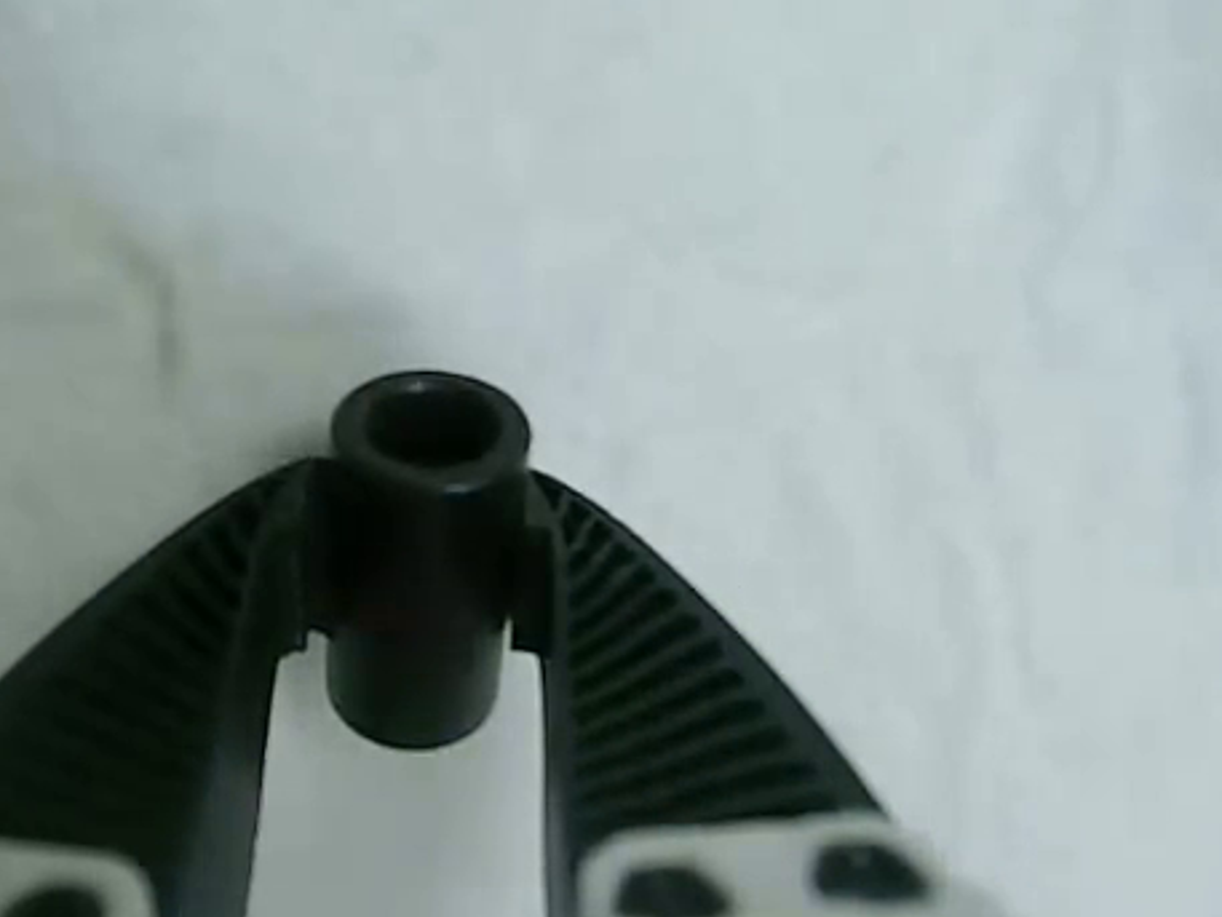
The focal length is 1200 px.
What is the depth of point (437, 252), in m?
0.131
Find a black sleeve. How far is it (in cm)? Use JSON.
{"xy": [431, 557], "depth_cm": 11.8}
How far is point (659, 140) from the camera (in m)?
0.129
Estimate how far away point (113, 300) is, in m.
0.132
